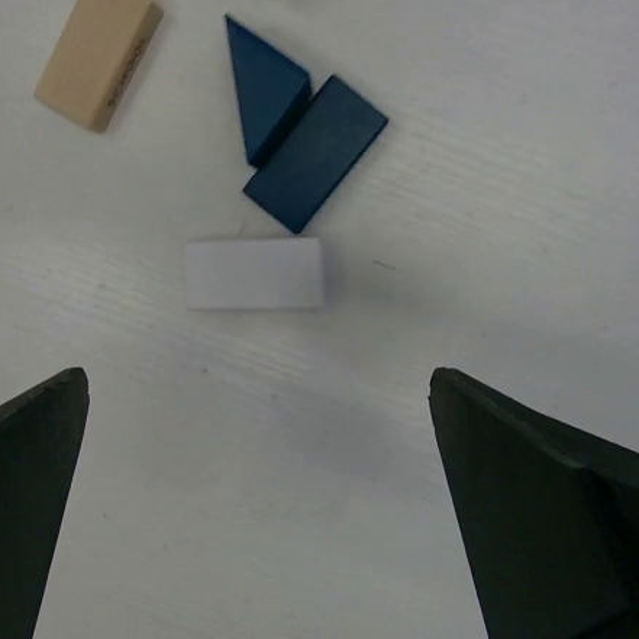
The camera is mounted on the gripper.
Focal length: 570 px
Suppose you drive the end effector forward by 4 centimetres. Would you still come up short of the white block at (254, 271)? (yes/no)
yes
